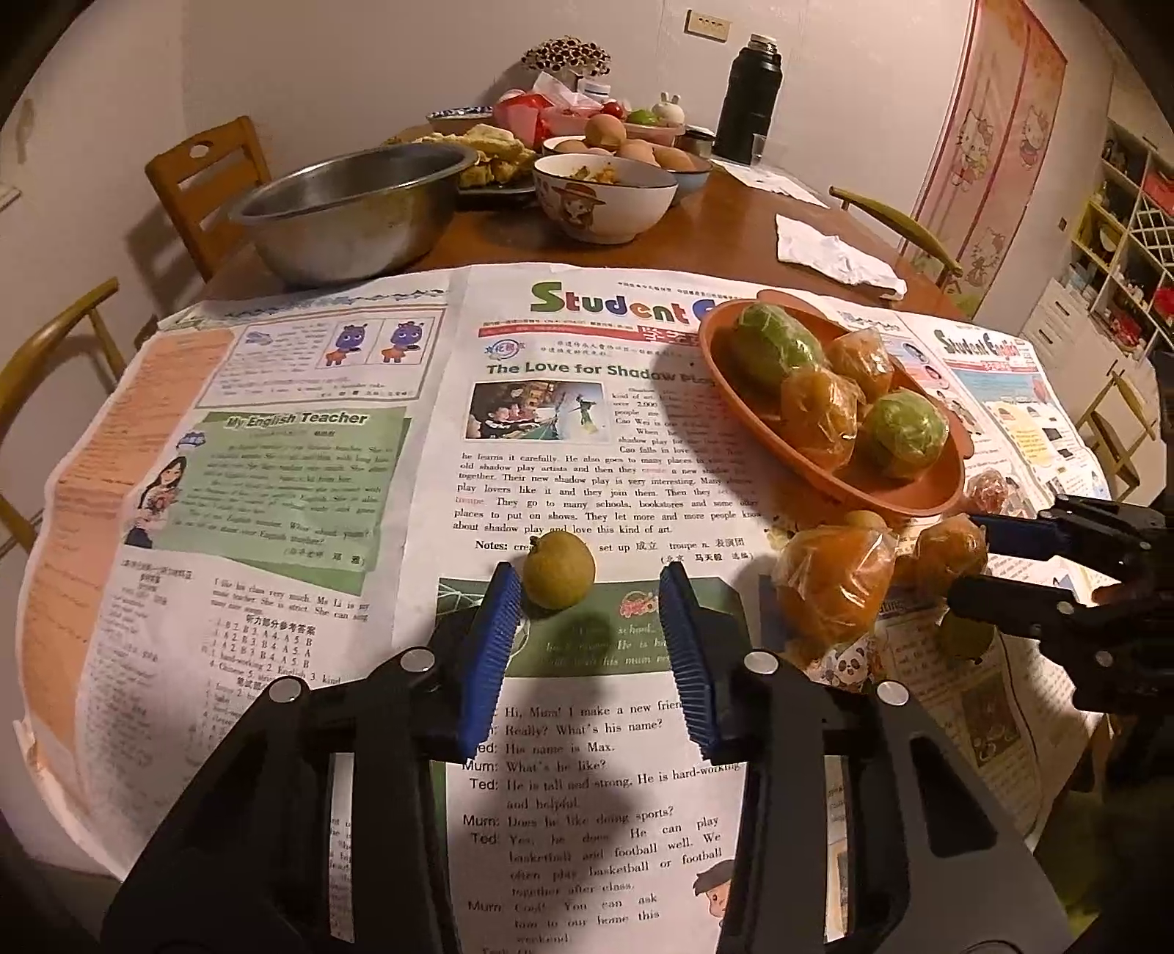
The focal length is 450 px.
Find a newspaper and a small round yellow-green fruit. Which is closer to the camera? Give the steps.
Newspaper: at (299, 478), depth ~ 15.8 cm
Small round yellow-green fruit: at (560, 564), depth ~ 12.9 cm
Depths: 12.9 < 15.8
Answer: small round yellow-green fruit
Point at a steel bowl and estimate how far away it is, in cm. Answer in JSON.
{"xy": [356, 216], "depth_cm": 20.5}
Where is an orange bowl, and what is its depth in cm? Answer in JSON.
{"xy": [935, 485], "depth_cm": 17.3}
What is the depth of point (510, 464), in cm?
17.3
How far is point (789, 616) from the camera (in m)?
0.132
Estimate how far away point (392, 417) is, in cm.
18.4
